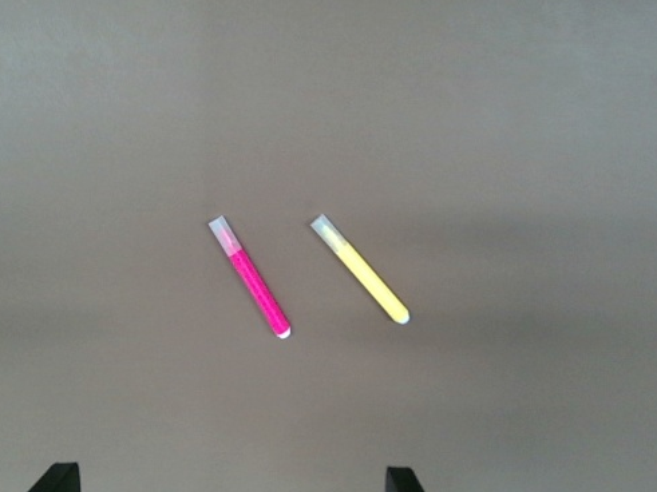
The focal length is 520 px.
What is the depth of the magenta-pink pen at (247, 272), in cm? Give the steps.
Actual size ≈ 13.0 cm
Edges: (215, 220), (287, 336)
Apparent size = √((287 − 215)² + (336 − 220)²) = 137 px
Depth = focal length × actual size ÷ apparent size = 520 × 13.0 ÷ 137 = 49.3 cm
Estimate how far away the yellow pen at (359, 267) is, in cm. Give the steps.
Actual size ≈ 13.2 cm
Edges: (317, 219), (406, 321)
Apparent size = √((406 − 317)² + (321 − 219)²) = 135 px
Depth = focal length × actual size ÷ apparent size = 520 × 13.2 ÷ 135 = 50.8 cm
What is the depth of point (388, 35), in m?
0.426
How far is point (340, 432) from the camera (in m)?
0.550
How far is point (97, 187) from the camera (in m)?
0.470
